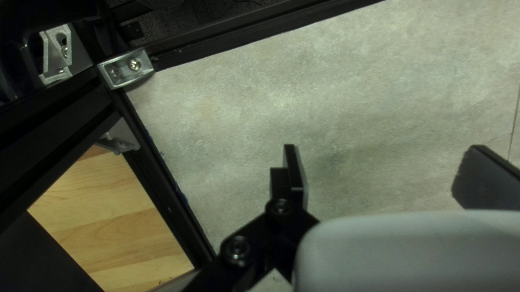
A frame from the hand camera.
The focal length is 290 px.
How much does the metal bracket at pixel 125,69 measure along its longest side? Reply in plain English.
About 3.4 cm, I think.

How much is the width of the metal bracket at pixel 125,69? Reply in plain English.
Probably around 2.1 cm.

